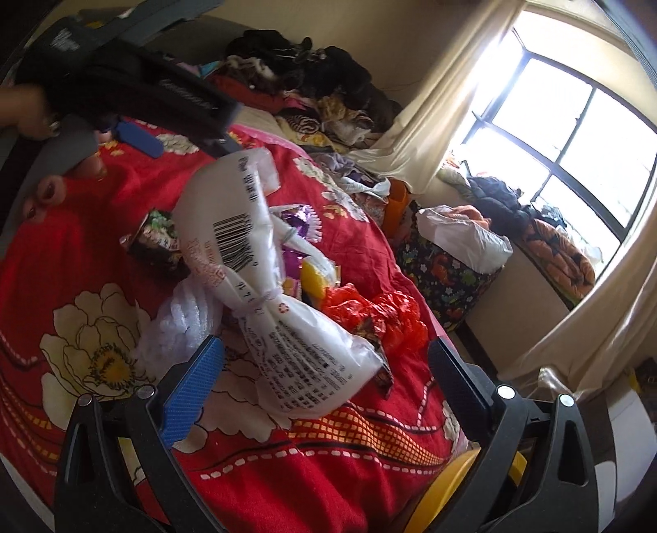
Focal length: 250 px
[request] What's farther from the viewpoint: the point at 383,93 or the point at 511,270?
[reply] the point at 383,93
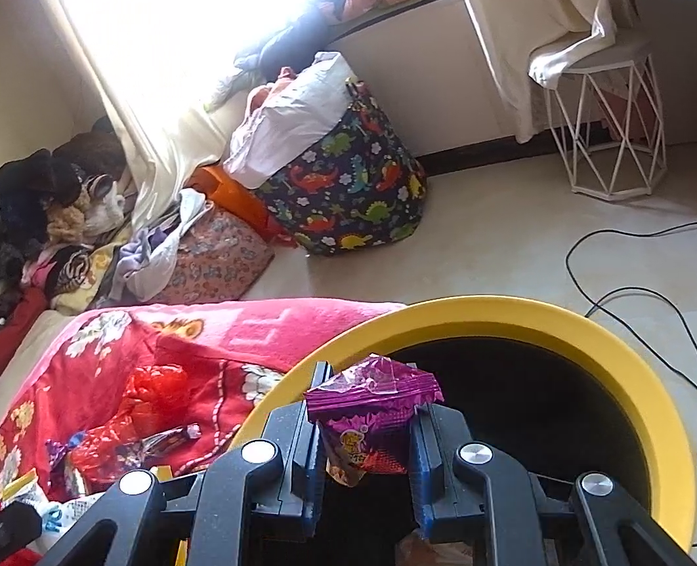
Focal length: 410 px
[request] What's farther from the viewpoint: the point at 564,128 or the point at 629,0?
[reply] the point at 564,128
